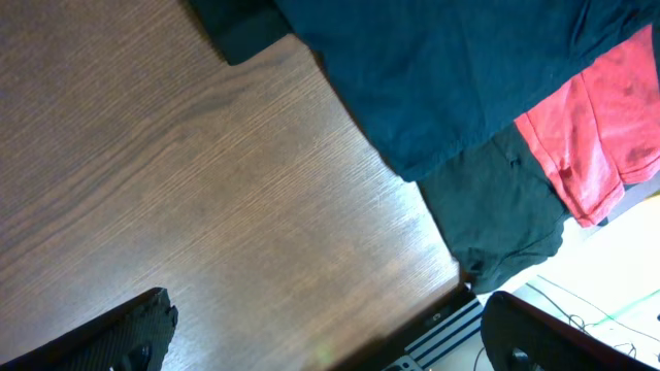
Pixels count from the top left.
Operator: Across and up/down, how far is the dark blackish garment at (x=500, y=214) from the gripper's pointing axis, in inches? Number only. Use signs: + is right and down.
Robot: 6.9, 3.9
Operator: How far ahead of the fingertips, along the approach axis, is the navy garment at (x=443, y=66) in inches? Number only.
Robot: 8.0
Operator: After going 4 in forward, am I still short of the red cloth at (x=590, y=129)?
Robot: Yes
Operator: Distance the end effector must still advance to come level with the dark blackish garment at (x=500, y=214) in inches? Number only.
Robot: 9.0
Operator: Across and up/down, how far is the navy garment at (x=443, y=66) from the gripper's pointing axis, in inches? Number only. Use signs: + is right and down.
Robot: 3.5, -1.8
